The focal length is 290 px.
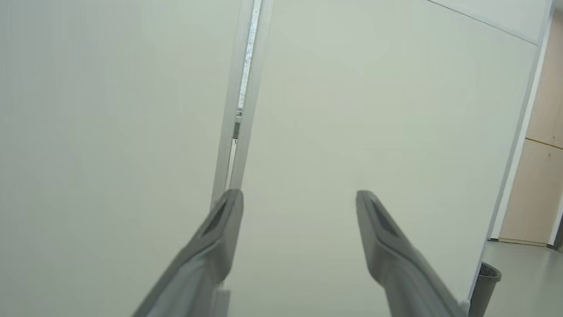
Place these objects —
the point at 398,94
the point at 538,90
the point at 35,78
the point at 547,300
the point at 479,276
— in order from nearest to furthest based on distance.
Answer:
the point at 35,78 < the point at 398,94 < the point at 479,276 < the point at 547,300 < the point at 538,90

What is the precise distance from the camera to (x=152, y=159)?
78.8cm

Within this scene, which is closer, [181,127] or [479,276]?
[181,127]

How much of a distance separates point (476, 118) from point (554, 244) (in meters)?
3.394

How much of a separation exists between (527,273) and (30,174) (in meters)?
3.312

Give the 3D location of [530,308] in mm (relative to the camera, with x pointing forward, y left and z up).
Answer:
(1671, -1622, -973)

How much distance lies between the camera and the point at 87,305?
0.782 m

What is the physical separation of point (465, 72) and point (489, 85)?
0.361ft

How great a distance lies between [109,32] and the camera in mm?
739

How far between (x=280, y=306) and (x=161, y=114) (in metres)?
0.693

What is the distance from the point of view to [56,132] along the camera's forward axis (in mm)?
734

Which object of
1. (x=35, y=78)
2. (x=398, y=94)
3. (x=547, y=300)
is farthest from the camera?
(x=547, y=300)

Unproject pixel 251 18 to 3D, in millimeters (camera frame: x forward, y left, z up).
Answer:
(811, 83, 391)

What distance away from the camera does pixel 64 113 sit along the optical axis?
0.734m

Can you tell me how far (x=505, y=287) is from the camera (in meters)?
1.913

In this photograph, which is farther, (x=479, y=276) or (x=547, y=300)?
(x=547, y=300)

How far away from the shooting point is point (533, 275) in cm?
223.1

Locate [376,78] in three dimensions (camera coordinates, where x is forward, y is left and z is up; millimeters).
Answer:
(892, -299, 250)

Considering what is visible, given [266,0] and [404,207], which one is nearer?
[266,0]

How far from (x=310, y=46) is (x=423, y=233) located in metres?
0.742

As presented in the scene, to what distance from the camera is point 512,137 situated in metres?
1.000

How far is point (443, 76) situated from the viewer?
936 millimetres

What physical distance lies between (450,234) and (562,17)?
3.356m
